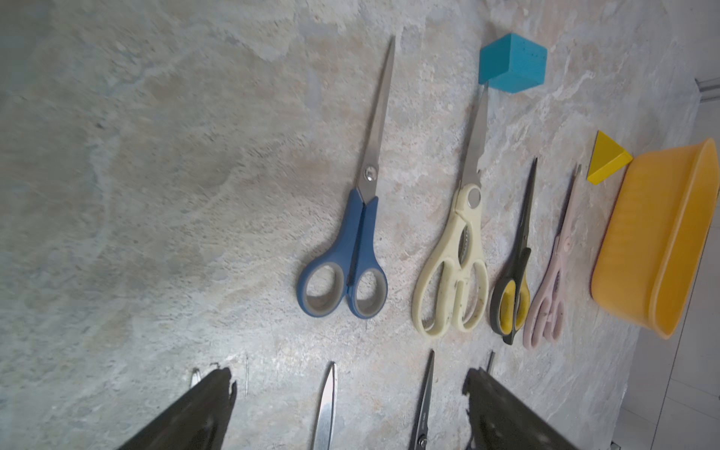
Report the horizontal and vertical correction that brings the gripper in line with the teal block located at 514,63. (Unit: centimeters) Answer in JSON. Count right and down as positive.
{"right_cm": 12.0, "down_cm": -11.0}
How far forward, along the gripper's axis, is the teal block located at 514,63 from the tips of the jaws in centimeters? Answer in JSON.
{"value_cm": 15.5}
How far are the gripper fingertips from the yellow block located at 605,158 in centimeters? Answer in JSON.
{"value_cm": 39.6}
